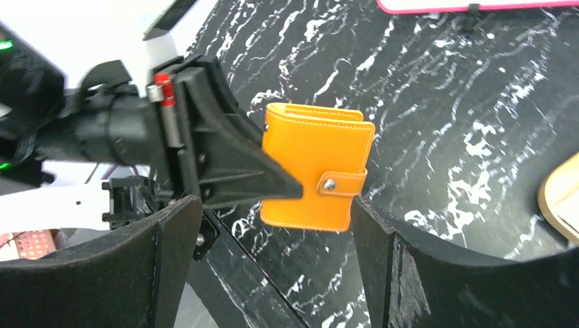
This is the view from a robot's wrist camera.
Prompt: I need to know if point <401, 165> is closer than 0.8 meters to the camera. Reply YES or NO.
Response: YES

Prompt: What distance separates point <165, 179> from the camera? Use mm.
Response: It's about 201 millimeters away.

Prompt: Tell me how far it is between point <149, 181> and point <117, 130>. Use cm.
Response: Estimated: 28.9 centimeters.

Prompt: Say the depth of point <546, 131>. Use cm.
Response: The depth is 32.4 centimeters.

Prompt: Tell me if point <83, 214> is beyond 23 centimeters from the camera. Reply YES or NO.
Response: YES

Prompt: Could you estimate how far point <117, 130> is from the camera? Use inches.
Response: Depth: 7.8 inches.

